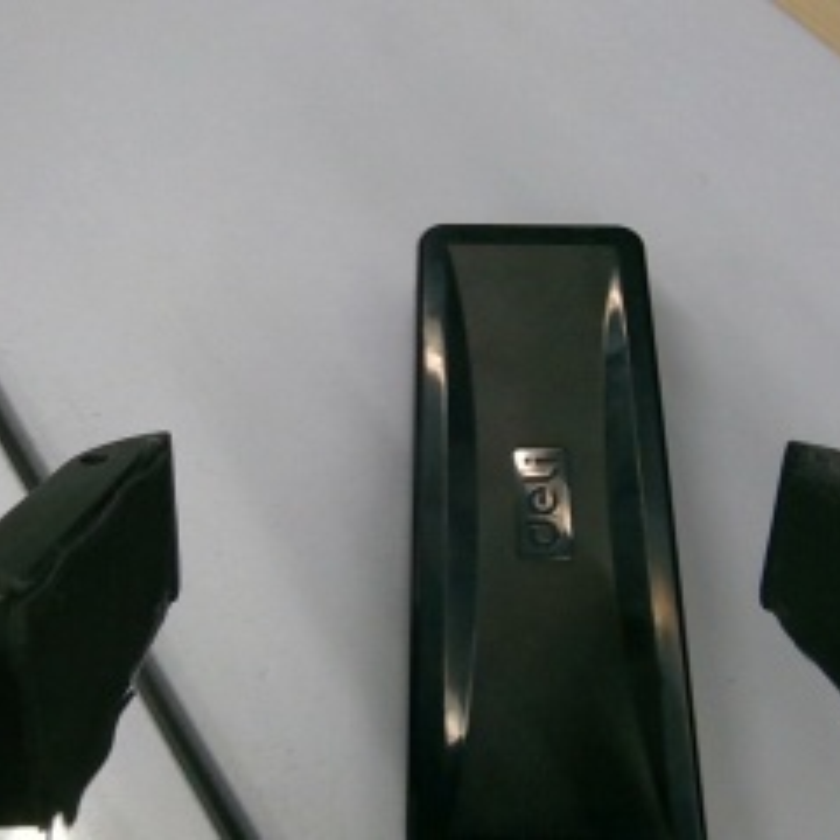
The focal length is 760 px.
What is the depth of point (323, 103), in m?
0.214
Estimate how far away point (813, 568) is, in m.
0.089
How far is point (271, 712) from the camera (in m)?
0.155
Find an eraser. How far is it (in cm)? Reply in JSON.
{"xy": [540, 561], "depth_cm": 13.7}
